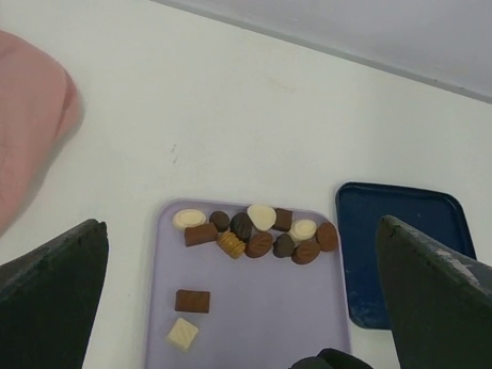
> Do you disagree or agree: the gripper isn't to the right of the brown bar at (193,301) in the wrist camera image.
disagree
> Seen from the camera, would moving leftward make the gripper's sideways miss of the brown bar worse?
no
